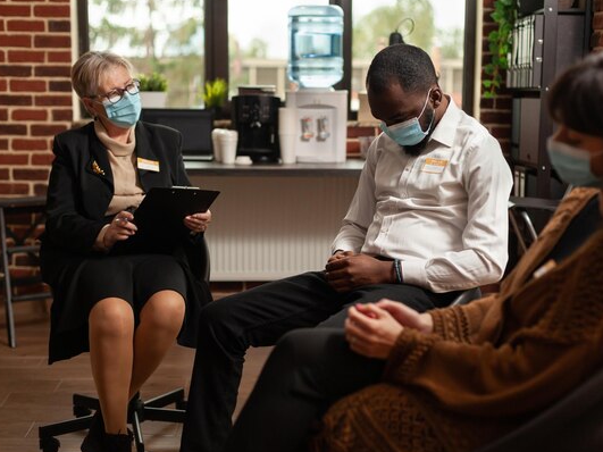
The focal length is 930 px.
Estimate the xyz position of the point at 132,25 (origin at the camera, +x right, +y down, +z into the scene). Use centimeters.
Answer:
(-89, -105, 486)

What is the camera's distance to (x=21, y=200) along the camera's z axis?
4214 millimetres

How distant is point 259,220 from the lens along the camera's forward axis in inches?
184

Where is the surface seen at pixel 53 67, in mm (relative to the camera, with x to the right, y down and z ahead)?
(-1223, -783, 4594)

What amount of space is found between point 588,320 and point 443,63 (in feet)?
12.1

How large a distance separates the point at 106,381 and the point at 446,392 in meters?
1.27

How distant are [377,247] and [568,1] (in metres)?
2.18

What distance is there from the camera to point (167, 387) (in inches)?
135

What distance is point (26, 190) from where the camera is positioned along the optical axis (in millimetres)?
4664

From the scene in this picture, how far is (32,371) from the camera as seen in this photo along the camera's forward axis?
3.59m

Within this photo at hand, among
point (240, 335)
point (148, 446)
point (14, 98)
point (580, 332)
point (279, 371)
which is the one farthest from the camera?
point (14, 98)

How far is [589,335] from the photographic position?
1.40 m

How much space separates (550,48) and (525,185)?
0.72m

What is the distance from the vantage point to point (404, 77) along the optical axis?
243 cm

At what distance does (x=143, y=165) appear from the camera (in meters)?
2.82

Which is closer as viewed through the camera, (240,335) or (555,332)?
(555,332)

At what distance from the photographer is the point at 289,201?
4677 millimetres

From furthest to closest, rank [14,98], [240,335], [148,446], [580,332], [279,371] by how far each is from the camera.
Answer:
[14,98] → [148,446] → [240,335] → [279,371] → [580,332]

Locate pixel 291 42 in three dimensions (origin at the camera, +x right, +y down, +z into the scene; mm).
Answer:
(-52, -938, 4746)

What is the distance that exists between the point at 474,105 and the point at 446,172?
250 cm

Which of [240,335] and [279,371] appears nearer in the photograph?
[279,371]

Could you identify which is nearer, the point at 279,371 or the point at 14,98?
the point at 279,371

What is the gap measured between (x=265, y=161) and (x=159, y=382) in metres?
1.31
